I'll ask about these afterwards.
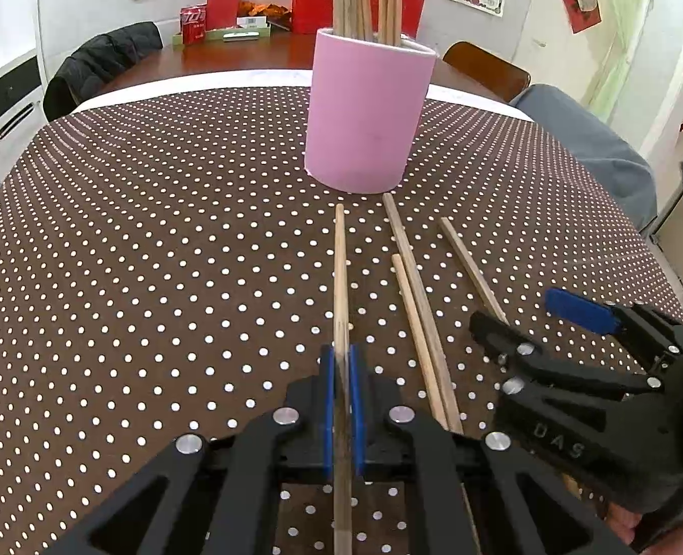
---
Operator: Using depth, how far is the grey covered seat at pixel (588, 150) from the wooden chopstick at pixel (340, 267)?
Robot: 623 millimetres.
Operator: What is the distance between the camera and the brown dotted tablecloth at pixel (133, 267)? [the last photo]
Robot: 146 millimetres.
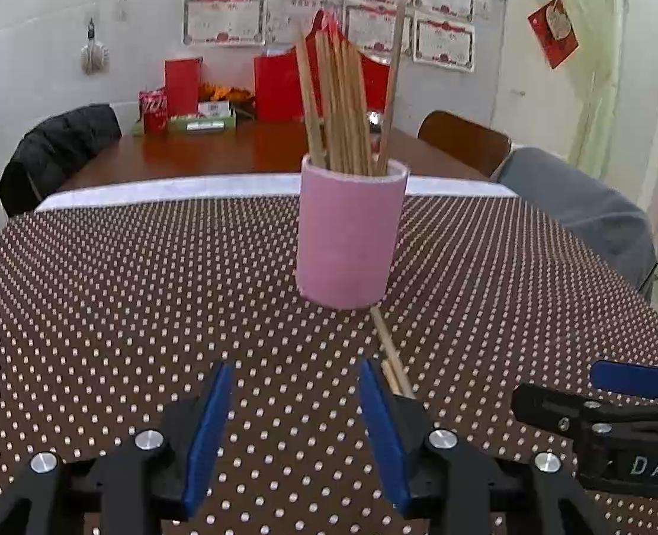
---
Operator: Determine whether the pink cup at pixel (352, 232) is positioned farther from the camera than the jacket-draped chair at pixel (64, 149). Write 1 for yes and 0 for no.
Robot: 0
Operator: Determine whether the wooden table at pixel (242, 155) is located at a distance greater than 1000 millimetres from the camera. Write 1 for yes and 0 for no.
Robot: 0
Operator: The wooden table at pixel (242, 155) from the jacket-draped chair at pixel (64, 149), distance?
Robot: 426 millimetres.
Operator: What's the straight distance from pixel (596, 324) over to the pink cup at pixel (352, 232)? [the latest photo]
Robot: 284 millimetres.
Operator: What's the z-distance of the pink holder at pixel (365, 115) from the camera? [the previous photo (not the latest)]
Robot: 172 millimetres.
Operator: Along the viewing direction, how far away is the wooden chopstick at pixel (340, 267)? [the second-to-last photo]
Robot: 153 millimetres.
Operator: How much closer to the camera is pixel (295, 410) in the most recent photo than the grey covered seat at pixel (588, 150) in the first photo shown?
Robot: 233 millimetres.
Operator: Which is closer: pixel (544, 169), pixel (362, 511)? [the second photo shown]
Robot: Pixel (362, 511).
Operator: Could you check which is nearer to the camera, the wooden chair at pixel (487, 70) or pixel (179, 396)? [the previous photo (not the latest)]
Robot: Pixel (179, 396).
